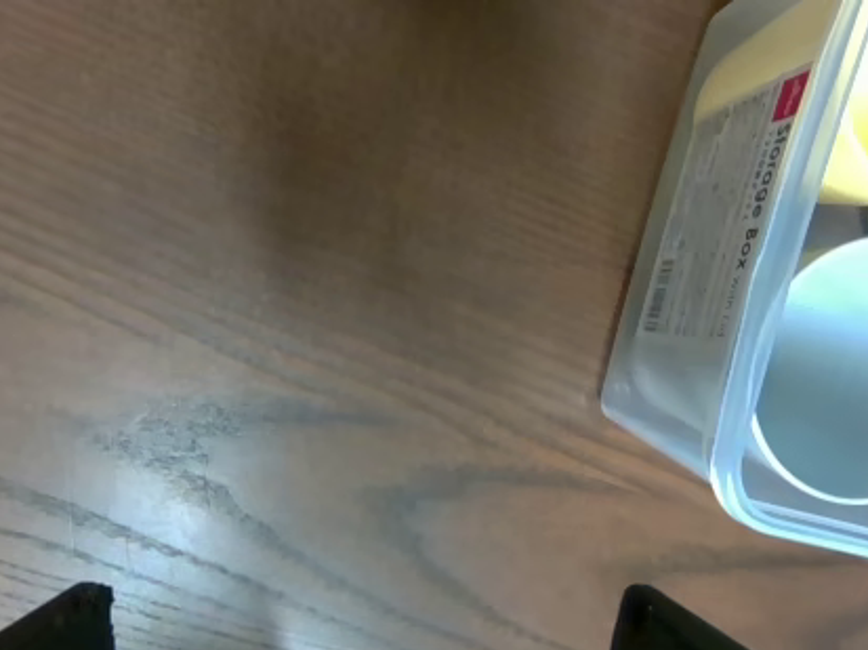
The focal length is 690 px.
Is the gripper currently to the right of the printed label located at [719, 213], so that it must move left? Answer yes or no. No
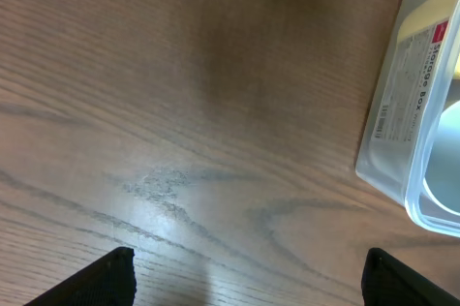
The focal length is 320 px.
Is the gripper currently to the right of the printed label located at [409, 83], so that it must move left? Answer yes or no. No
